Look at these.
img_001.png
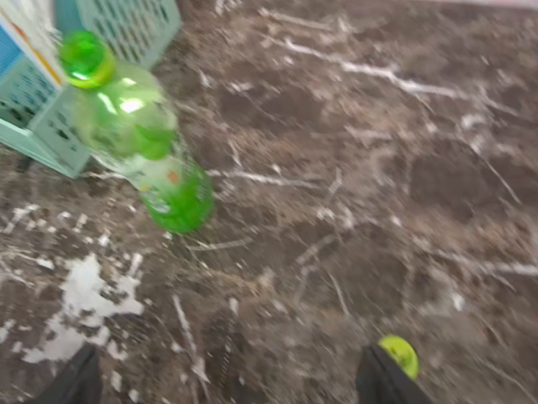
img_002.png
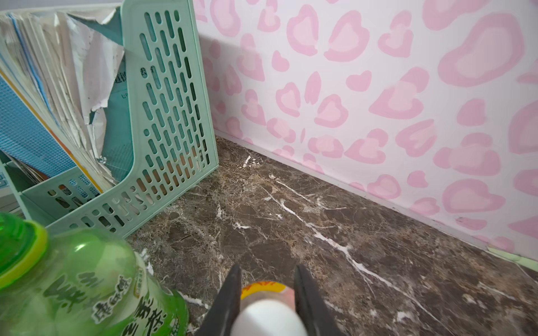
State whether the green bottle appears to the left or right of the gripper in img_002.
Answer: Left.
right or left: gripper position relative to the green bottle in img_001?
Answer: Right.
